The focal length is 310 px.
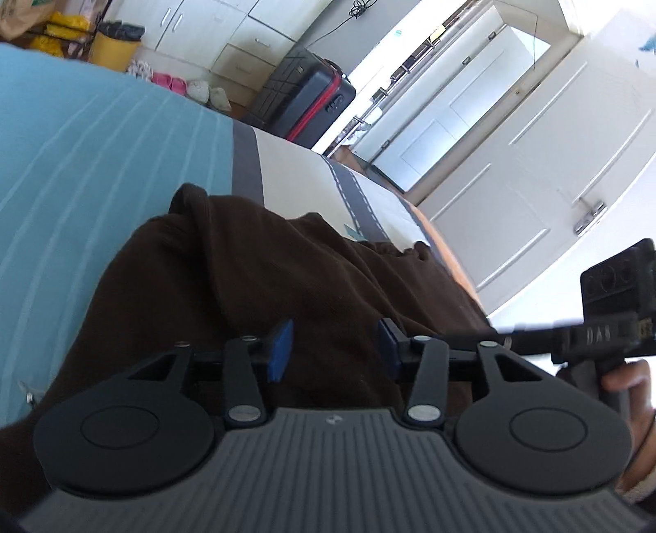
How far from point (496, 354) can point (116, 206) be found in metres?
0.21

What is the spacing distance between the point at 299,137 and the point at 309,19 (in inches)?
37.28

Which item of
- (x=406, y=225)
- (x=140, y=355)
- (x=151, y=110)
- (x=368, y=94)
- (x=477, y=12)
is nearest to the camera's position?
(x=140, y=355)

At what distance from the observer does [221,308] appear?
0.14 meters

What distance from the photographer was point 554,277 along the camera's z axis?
1174 millimetres

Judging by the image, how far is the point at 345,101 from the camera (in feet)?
3.08

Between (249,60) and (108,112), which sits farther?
(249,60)

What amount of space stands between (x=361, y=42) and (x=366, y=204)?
1.04 metres

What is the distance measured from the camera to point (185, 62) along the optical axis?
1183 mm

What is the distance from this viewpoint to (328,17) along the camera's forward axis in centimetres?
127.3

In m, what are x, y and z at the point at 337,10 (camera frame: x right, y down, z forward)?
(0.020, -1.307, 1.231)

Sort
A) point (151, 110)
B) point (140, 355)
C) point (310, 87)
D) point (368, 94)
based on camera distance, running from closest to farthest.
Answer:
point (140, 355) < point (151, 110) < point (310, 87) < point (368, 94)

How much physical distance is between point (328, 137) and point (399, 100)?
1.42m

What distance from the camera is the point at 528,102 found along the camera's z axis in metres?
1.36

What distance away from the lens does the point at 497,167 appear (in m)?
1.48

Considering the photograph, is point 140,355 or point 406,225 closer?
point 140,355

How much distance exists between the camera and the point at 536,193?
1287mm

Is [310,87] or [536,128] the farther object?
[536,128]

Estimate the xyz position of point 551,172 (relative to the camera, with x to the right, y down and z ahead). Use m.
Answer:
(1.115, -0.436, 1.234)

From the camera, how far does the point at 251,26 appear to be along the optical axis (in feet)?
3.90

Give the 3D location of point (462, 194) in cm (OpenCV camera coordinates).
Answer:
(73.2, -36.3, 161.6)

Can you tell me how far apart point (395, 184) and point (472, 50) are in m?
1.43

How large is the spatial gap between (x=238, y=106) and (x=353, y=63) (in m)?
0.77
